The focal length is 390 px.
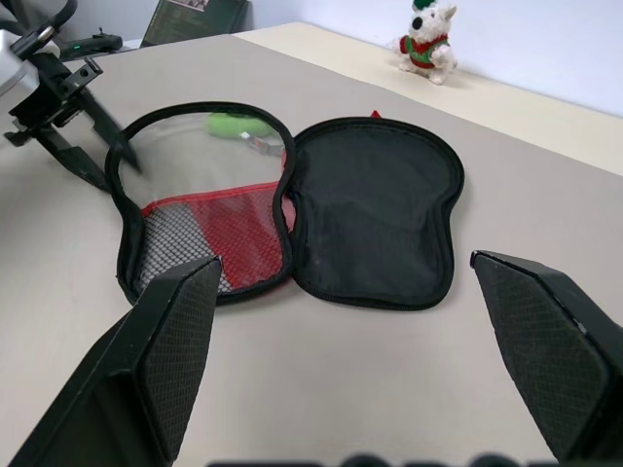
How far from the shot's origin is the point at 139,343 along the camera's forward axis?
0.063 meters

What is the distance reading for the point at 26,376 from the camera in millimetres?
211

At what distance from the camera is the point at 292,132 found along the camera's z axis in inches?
16.40

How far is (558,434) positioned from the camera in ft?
0.226

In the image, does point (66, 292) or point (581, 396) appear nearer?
point (581, 396)

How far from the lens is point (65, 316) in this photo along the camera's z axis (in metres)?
0.240

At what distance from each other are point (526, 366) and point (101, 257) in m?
0.278

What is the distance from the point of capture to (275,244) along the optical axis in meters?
0.286

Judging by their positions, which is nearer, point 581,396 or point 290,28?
point 581,396

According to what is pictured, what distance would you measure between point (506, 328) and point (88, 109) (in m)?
0.345

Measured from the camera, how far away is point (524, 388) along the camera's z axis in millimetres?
80

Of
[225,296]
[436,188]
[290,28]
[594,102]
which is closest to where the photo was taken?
[225,296]

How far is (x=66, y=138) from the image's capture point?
0.387 m

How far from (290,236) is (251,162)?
0.393ft

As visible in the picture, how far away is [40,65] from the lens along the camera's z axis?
284 mm

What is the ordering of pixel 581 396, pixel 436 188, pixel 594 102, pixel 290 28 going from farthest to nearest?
pixel 290 28, pixel 594 102, pixel 436 188, pixel 581 396

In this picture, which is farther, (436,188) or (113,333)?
(436,188)

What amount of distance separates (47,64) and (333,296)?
0.901 feet

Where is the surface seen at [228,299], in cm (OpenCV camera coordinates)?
(-4.9, 4.3, 24.8)

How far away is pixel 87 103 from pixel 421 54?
44.1cm

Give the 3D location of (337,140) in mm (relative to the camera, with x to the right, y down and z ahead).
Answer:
(34, -94, 392)

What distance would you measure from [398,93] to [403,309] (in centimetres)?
36.5

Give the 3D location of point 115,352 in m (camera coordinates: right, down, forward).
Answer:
(-0.030, 0.019, 0.062)
